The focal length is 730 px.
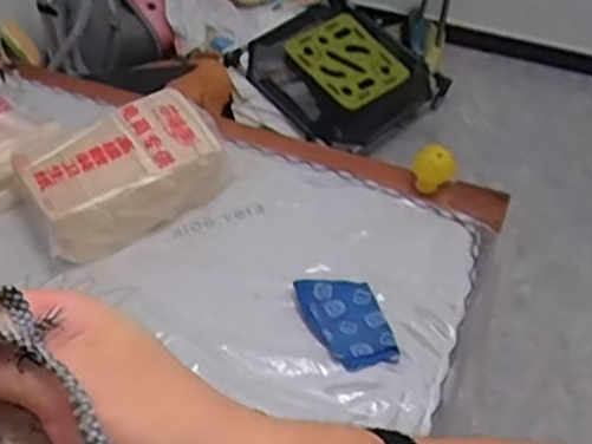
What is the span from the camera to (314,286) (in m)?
1.362

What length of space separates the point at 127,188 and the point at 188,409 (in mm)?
1131

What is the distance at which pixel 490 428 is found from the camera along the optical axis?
4.964 feet

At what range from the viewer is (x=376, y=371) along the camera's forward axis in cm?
123.7

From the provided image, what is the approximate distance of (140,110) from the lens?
5.000 ft

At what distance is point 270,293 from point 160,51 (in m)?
1.246

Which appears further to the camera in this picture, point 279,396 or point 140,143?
point 140,143

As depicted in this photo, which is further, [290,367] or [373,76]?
[373,76]

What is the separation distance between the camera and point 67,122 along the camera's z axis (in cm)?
178.3

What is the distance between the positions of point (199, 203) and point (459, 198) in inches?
21.72

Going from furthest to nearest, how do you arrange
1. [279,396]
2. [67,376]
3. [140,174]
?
[140,174], [279,396], [67,376]

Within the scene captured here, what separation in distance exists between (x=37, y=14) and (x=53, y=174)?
45.28 inches

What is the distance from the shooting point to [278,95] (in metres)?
2.341

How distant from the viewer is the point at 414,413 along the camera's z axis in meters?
1.194

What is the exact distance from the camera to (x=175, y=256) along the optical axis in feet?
4.722

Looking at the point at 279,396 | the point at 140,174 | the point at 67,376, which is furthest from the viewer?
the point at 140,174

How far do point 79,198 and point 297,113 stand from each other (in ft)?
3.636

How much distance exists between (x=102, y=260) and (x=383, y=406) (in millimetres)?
611

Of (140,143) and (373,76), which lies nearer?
(140,143)

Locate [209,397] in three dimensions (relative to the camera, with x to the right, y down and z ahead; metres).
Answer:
(-0.033, 0.067, 0.280)

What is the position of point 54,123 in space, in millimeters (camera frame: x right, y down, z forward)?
(-588, -241, 1765)

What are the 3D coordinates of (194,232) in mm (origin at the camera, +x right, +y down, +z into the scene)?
(-207, 20, 1485)

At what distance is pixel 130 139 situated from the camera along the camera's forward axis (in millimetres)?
1450
